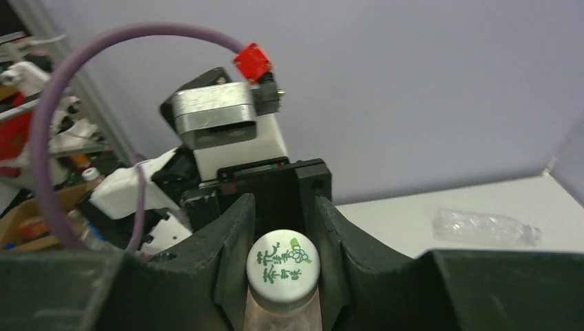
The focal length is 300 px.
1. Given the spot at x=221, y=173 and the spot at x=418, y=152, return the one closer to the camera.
the spot at x=221, y=173
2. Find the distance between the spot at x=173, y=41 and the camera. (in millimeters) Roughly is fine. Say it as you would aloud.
five hundred seventeen millimetres
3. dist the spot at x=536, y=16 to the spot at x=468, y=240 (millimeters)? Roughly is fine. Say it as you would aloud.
four hundred seventy-four millimetres
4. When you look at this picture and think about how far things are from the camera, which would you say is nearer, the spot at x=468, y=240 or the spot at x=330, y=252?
the spot at x=330, y=252
